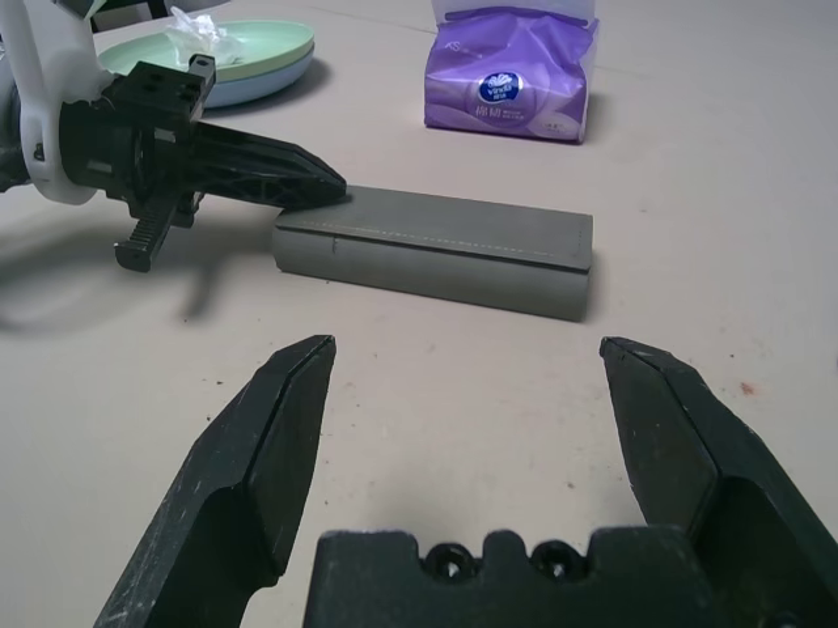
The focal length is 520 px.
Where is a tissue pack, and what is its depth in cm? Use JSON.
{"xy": [511, 68], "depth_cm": 35.5}
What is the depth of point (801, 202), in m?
0.312
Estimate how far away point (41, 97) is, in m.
0.204
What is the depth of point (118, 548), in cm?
15.8
